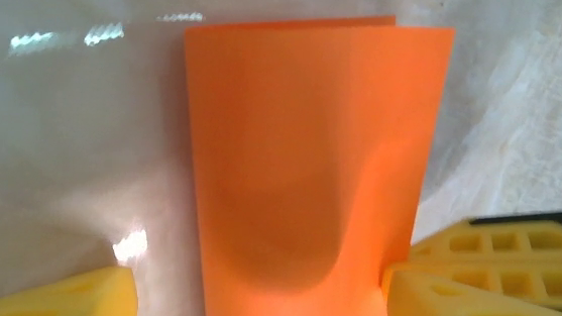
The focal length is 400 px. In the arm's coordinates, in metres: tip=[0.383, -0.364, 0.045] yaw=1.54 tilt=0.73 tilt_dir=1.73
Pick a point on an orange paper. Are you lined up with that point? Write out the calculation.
Orange paper: pixel (314, 113)
Where the gripper would land, going straight down: (263, 287)
Error right in the picture ≈ 0.008 m
Error up in the picture ≈ 0.042 m
Picture right, in the arm's axes = (cos(yaw), sin(yaw)) = (cos(1.54), sin(1.54)) = (0.031, 1.000)
Picture up, in the arm's axes = (-sin(yaw), cos(yaw)) = (-1.000, 0.031)
Move = error right * picture right + error up * picture up = 0.008 * (0.031, 1.000) + 0.042 * (-1.000, 0.031) = (-0.042, 0.009) m
Goal = tip + move = (0.383, -0.364) + (-0.042, 0.009) = (0.341, -0.355) m
Distance to move = sqrt((-0.042)^2 + 0.009^2) = 0.043 m
Lined up (within 0.02 m)? 0.043 >= 0.02, so no
